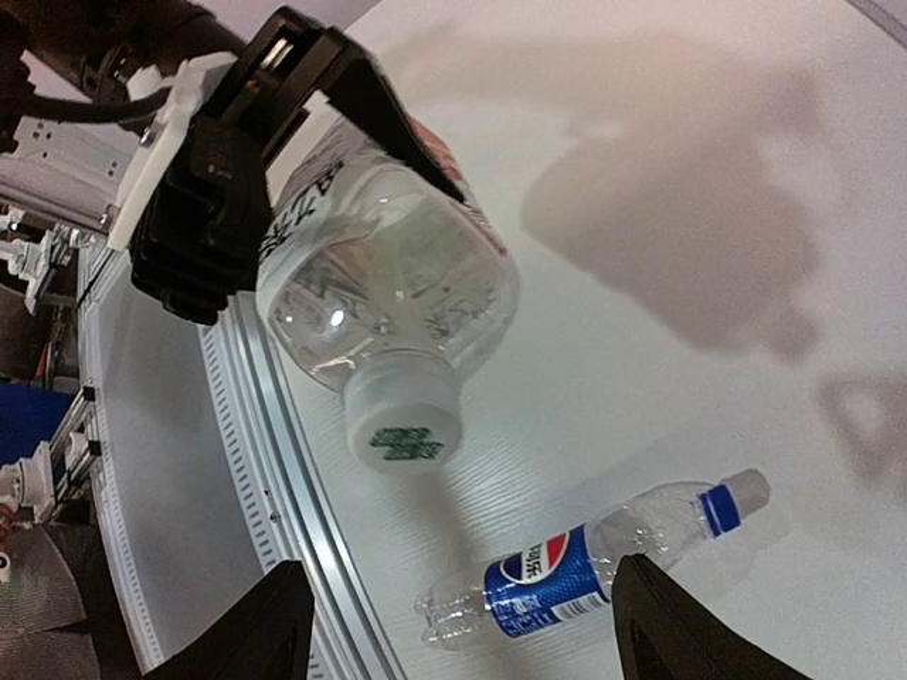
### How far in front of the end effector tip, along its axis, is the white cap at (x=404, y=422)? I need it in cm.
The white cap at (x=404, y=422) is 3.5 centimetres ahead.

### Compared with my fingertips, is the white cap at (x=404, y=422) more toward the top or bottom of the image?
The white cap at (x=404, y=422) is closer to the top edge than the fingertips.

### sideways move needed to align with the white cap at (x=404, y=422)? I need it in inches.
From here, 0.5 inches to the left.

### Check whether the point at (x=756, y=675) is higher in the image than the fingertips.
No.

